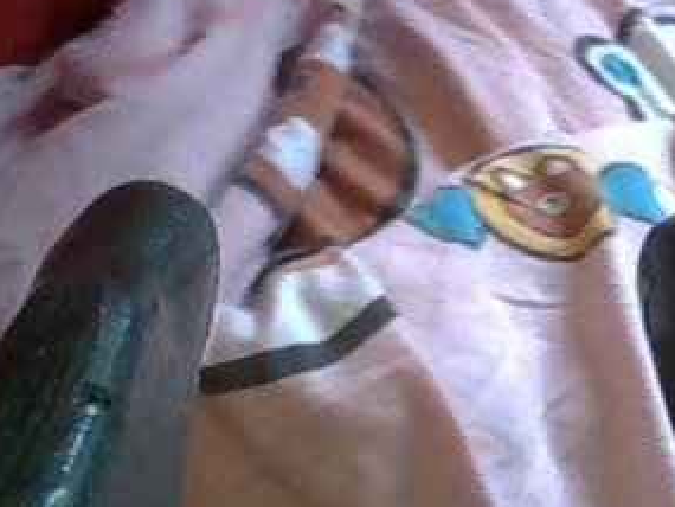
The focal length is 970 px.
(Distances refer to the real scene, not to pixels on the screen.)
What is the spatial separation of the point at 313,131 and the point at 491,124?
100mm

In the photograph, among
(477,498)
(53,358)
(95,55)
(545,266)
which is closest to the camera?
(53,358)

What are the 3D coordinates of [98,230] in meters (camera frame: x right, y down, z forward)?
(-0.023, -0.002, 0.093)

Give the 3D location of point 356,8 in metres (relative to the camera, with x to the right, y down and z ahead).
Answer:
(0.011, -0.158, 0.602)

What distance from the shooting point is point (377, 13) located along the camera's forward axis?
603mm

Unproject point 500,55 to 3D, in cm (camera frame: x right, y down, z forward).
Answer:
(9.8, -12.0, 56.5)

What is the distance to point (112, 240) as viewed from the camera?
90 mm

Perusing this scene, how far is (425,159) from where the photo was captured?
0.520m

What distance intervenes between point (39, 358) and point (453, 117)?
1.559 feet

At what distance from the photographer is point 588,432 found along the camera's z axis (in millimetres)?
364

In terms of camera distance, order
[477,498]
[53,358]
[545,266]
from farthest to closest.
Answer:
[545,266] > [477,498] > [53,358]

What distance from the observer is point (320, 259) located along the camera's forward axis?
379 millimetres

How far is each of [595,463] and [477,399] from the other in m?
0.056

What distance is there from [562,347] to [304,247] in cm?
13.3

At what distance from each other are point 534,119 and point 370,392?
9.83 inches

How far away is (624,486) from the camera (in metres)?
0.354

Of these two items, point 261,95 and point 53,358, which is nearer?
point 53,358

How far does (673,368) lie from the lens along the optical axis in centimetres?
9.7

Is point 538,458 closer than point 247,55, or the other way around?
point 538,458

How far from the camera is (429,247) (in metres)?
0.392

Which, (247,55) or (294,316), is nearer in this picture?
(294,316)

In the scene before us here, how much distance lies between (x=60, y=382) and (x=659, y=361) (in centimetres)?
6.4

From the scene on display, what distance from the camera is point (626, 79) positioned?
0.593 m
